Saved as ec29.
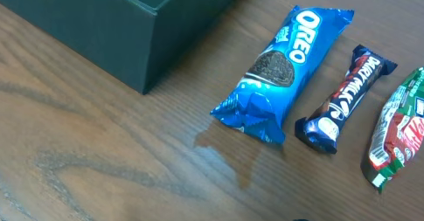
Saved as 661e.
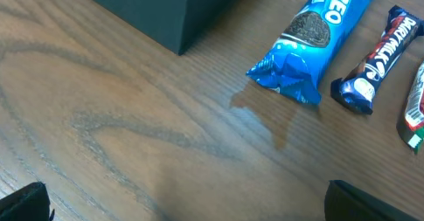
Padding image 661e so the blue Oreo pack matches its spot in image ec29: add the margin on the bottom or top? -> Top
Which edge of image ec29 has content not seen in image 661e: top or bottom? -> Top
